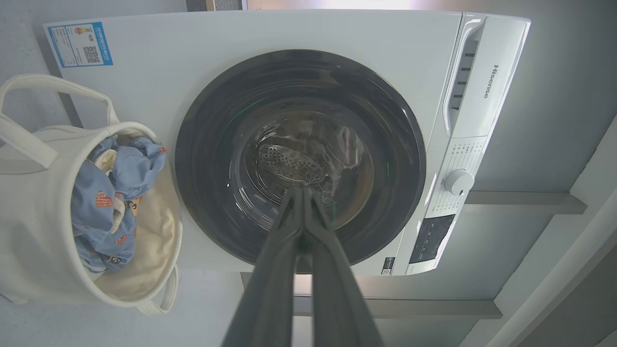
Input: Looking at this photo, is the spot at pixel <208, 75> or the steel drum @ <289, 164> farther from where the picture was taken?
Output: the steel drum @ <289, 164>
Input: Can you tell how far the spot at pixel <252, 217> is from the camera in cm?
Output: 54.4 centimetres
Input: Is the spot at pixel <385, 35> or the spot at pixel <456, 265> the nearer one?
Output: the spot at pixel <385, 35>
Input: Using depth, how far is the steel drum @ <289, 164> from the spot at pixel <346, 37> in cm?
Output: 27.1 centimetres
